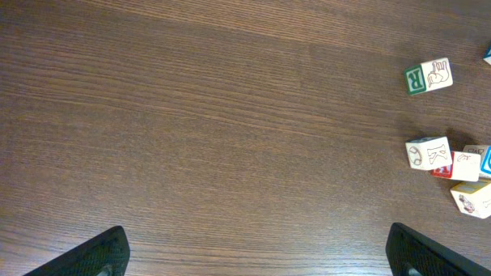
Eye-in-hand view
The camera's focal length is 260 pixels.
Query: Left or right of the claw is the large pale block at [477, 197]? Reply in plain English.
Result: I'm going with right.
Query: Does the TCP fall short of the large pale block at [477, 197] after 4 inches along its heading?
Result: Yes
